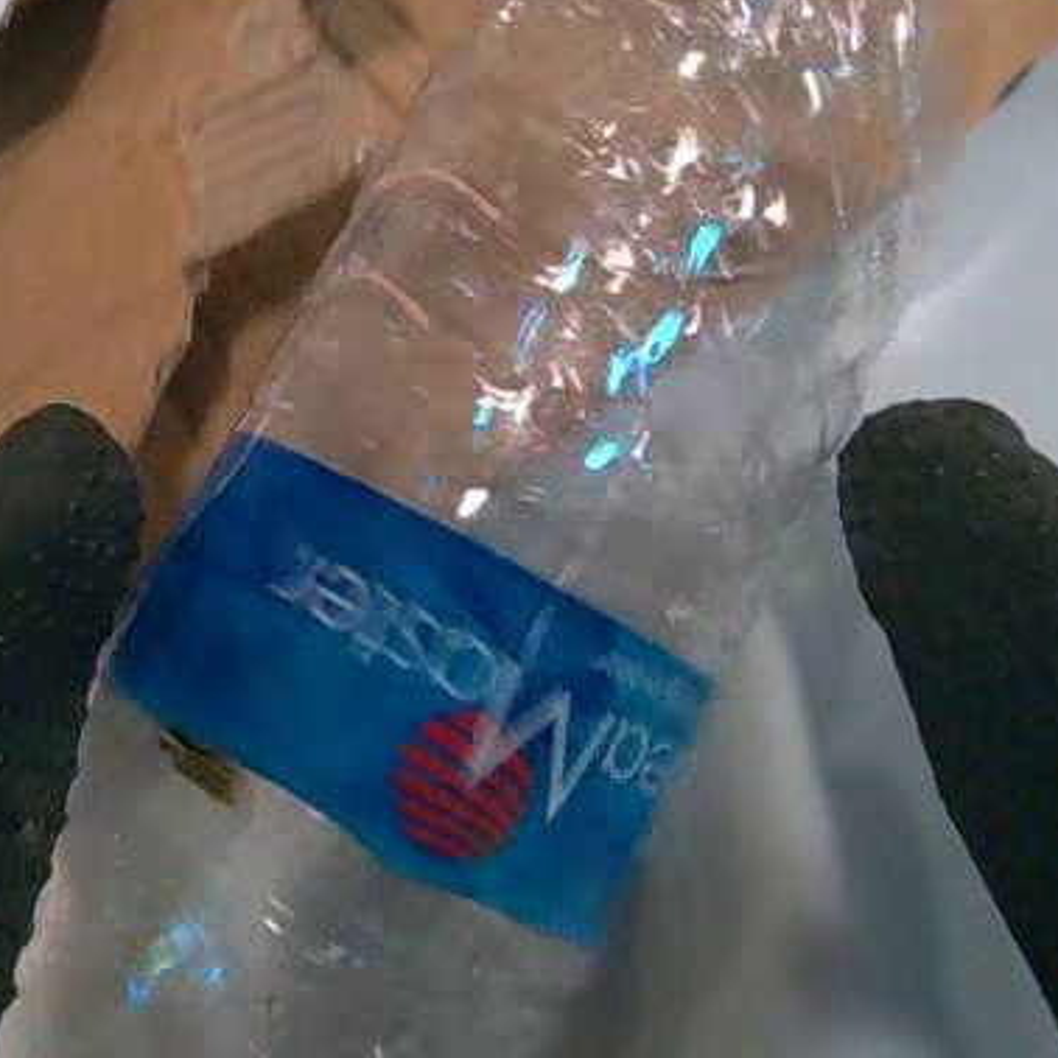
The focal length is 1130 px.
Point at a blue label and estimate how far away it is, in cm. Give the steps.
Position in the image: (491, 734)
Edge pixels: (161, 559), (649, 821)
Size in pixels = √((649 - 161)² + (821 - 559)²) = 554 px
Actual size ≈ 4.6 cm
Depth = focal length · actual size / size in pixels = 1130 · 4.6 / 554 = 9.4 cm
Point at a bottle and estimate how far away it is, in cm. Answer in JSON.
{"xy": [429, 636], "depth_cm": 8.7}
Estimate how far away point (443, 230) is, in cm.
10.1
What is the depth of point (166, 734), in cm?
9.1
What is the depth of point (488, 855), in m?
0.088
